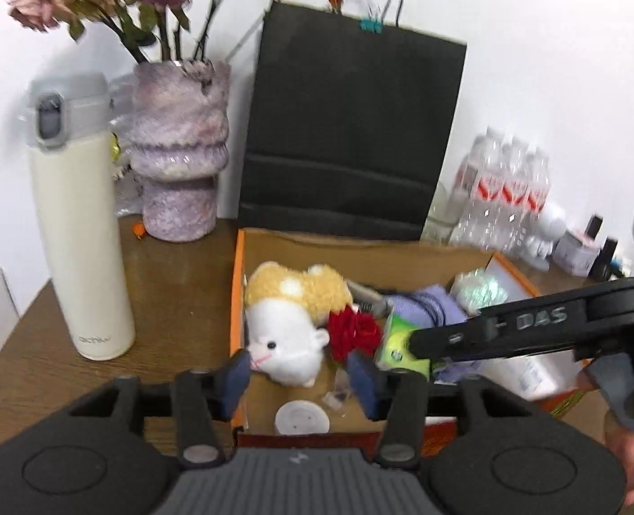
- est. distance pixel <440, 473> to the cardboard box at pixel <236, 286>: 22 cm
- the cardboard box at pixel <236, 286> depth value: 25 cm
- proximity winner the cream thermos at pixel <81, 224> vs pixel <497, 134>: The cream thermos at pixel <81, 224>
